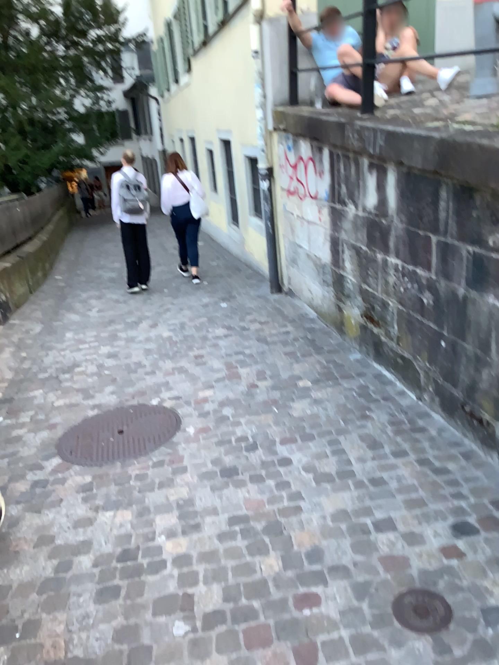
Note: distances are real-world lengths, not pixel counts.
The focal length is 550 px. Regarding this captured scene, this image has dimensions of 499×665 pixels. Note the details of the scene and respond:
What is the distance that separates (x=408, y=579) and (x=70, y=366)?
3396 millimetres

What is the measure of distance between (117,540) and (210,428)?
102 cm

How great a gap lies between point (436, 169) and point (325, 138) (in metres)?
1.61

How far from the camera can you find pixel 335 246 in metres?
4.25

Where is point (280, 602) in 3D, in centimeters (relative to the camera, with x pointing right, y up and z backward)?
(11, -96, -190)

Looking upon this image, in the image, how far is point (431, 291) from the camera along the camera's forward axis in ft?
9.50

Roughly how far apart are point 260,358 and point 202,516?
1.90 metres

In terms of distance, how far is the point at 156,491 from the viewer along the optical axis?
2.64m

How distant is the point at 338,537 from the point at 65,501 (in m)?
1.32

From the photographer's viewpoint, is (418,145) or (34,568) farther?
(418,145)

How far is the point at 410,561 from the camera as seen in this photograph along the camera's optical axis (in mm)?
2008

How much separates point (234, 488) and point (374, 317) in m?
1.69

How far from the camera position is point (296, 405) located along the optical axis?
3.37m

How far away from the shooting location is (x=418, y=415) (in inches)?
120

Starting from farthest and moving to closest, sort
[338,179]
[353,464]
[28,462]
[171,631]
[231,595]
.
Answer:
[338,179] > [28,462] > [353,464] > [231,595] > [171,631]

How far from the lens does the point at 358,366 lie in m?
3.81

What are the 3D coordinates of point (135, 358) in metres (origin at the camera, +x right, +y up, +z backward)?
(-0.94, -0.28, -4.57)

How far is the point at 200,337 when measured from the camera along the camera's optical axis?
4840 mm

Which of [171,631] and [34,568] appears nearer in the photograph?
[171,631]

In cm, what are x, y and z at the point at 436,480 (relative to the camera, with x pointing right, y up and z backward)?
(84, -69, -245)

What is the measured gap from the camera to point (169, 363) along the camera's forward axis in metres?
4.35

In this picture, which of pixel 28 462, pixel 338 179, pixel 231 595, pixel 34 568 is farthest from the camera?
pixel 338 179

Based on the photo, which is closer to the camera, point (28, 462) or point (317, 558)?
point (317, 558)
